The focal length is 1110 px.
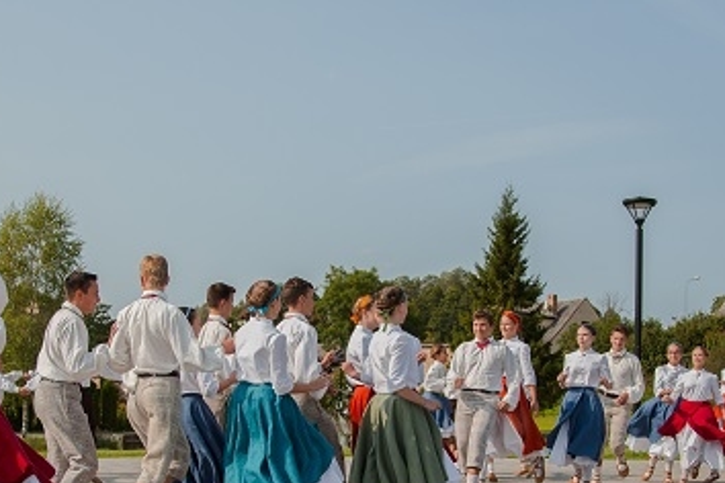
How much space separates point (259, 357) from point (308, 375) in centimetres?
41

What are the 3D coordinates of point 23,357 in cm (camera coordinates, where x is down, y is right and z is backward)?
(655, -1908, -6209)

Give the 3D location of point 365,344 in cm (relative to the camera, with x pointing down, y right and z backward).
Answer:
(105, 3, -1115)

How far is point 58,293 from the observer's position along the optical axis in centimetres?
6454

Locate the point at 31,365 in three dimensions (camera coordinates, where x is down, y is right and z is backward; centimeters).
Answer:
(726, -1931, -6434)

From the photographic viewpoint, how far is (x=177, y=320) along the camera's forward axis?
8304 millimetres

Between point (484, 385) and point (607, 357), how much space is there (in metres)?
3.82

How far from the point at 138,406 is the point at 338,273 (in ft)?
219

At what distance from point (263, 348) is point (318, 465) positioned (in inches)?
39.9

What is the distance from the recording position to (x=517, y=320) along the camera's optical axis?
13.0 meters

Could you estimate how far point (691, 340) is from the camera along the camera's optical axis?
58148mm

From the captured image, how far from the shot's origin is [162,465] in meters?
8.30

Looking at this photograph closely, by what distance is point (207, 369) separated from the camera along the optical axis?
27.6ft

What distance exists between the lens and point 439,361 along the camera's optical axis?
1609cm

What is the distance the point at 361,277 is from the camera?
75236 mm

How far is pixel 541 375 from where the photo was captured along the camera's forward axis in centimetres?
5938

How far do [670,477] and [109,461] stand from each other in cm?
979

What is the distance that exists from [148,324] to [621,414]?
9.96 metres
